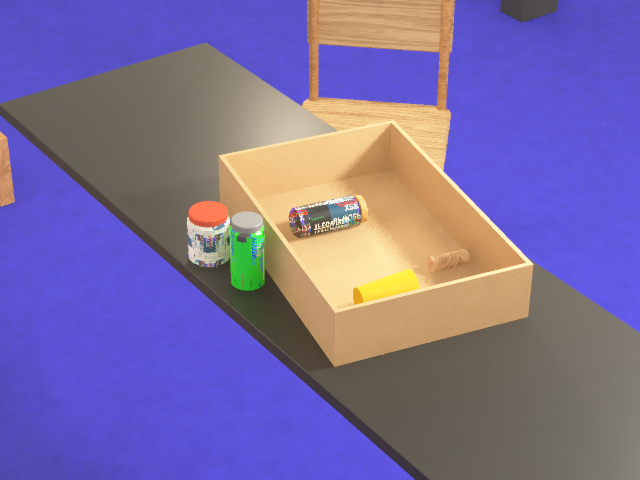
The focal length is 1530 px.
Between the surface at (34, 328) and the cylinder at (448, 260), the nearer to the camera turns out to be the cylinder at (448, 260).
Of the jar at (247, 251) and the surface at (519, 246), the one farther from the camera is the surface at (519, 246).
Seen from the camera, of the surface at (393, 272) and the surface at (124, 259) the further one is the surface at (124, 259).
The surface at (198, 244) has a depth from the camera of 2.99 meters.
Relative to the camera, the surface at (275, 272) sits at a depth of 2.96 meters.
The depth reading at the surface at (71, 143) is 3.43 meters.
